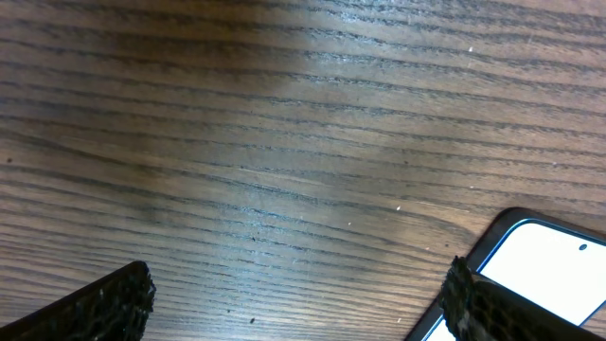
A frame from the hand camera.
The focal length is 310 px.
Straight-line distance, gripper fingertips to the phone? Reply in plain English.

About 101 millimeters straight-line.

